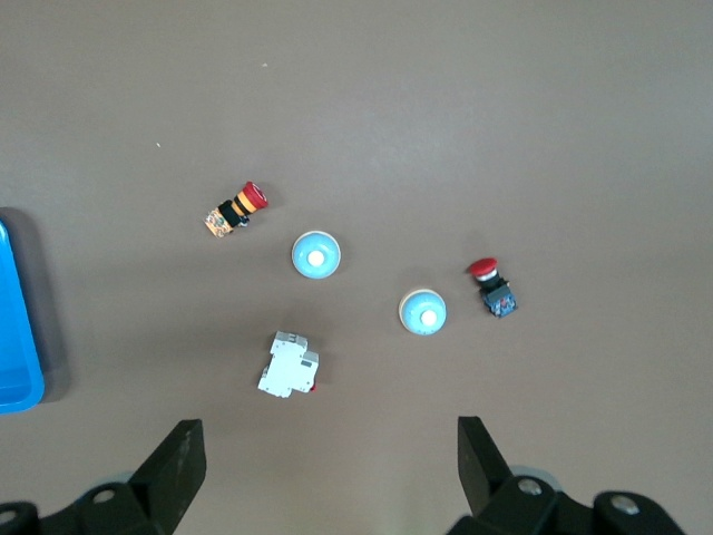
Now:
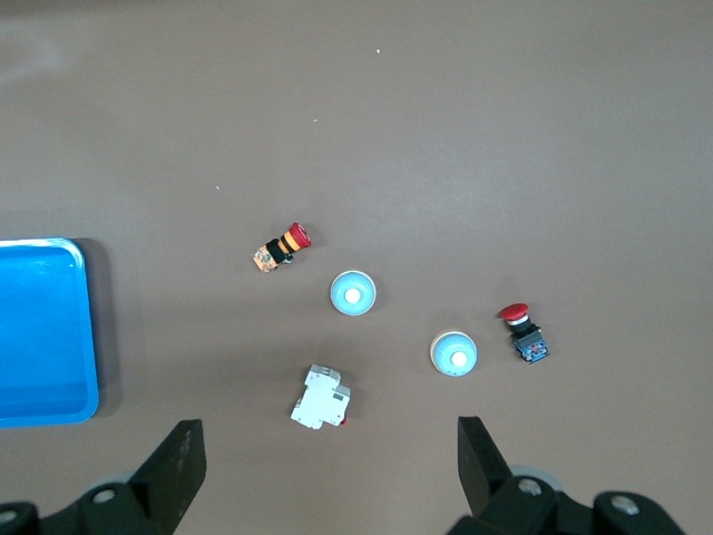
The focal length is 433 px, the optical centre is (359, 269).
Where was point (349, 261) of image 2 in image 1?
[310, 221]
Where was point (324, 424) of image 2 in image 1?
[293, 391]
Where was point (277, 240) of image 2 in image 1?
[231, 201]
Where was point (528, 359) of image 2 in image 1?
[497, 314]
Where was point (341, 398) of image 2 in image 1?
[309, 364]
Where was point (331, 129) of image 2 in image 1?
[283, 75]
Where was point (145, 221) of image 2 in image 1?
[77, 185]
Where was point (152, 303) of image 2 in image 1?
[94, 277]
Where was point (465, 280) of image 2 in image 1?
[432, 236]
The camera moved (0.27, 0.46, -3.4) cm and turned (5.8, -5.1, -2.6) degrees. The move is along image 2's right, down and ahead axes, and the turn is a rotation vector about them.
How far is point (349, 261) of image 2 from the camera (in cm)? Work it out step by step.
Same point in image 1: (310, 221)
Lens distortion: small
With the camera's turn undone = (310, 221) rotated by (-5.8, 5.1, 2.6) degrees = (350, 264)
Disparity in y = 264 - 261 = 3 px, too small to triangulate
Depth ~ 61.4 cm
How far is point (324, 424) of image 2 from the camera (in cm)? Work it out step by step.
Same point in image 1: (293, 391)
Lens distortion: small
With the camera's turn undone = (293, 391) rotated by (-5.8, 5.1, 2.6) degrees = (324, 436)
Disparity in y = 436 - 424 = 12 px
Pixels from centre = 436 - 269 = 167 px
Depth = (focal length * move down - pixels from centre * move ahead) / disparity = (433 * 0.46 - 167 * (-3.4)) / 12 = (199.18 - (-567.8)) / 12 = 766.98 / 12 = 63.9 cm
